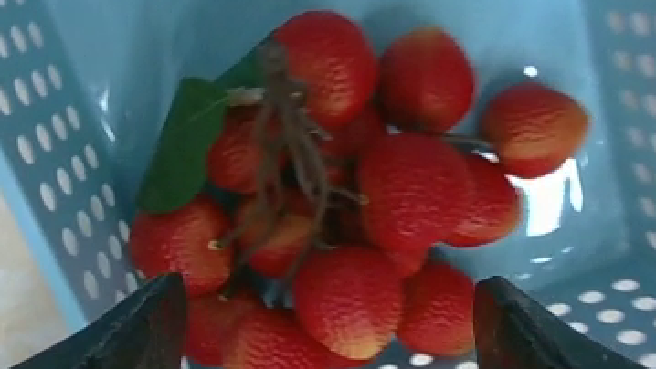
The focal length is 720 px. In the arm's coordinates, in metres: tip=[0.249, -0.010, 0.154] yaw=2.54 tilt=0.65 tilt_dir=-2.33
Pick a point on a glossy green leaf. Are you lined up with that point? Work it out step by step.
Glossy green leaf: at (178, 174)
Going straight down, the gripper lands at: (305, 209)
Gap right in the picture ≈ -0.039 m
Gap up in the picture ≈ 0.012 m
Picture right, in the arm's axes = (cos(yaw), sin(yaw)) = (cos(2.54), sin(2.54)) = (-0.824, 0.566)
Picture up, in the arm's axes = (-sin(yaw), cos(yaw)) = (-0.566, -0.824)
Move = gap right × picture right + gap up × picture up = -0.039 × (-0.824, 0.566) + 0.012 × (-0.566, -0.824) = (0.025, -0.032) m
New position = tip + move = (0.249, -0.010) + (0.025, -0.032) = (0.274, -0.042) m
Distance to move = √(0.025² + (-0.032)²) = 0.041 m
Lined up (within 0.02 m)? 0.041 ≥ 0.02, so no
